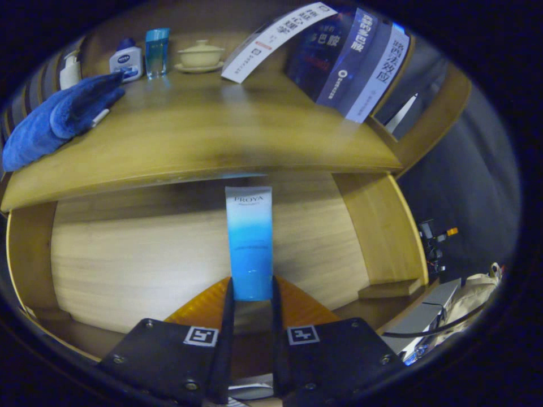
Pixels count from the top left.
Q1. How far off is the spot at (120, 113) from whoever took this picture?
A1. 13 centimeters.

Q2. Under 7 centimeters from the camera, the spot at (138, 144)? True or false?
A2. False.

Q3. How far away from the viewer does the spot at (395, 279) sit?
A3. 19 centimeters.

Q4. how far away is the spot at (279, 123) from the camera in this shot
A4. 17 centimeters.

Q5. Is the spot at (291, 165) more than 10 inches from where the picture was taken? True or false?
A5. False.

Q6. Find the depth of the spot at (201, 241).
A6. 21 centimeters.

